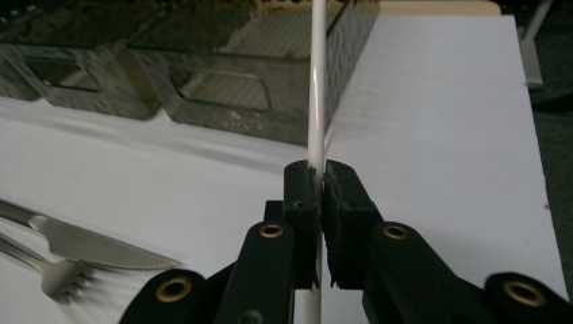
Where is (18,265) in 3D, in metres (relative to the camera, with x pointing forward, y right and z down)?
(0.197, -0.181, 0.070)

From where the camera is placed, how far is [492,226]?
0.546 ft

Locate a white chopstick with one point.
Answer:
[315,81]

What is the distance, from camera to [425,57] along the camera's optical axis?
0.288 metres

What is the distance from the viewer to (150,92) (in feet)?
0.915

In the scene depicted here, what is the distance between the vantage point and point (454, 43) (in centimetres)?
29.5

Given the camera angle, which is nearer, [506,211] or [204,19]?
[506,211]

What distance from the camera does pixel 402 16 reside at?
34.9 centimetres

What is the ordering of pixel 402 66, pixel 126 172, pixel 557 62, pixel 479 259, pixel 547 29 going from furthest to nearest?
1. pixel 547 29
2. pixel 557 62
3. pixel 402 66
4. pixel 126 172
5. pixel 479 259

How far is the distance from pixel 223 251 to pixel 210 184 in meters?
0.057

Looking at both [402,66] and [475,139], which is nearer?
[475,139]

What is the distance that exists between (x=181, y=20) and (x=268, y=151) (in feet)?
0.515

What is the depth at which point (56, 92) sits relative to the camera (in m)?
0.304

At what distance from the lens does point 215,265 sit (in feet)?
0.577

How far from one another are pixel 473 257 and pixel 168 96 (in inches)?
9.69

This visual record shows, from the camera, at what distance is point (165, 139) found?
261mm

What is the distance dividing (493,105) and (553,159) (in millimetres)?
1101

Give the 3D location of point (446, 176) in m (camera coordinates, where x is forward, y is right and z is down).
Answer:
(0.193, 0.106, 0.009)
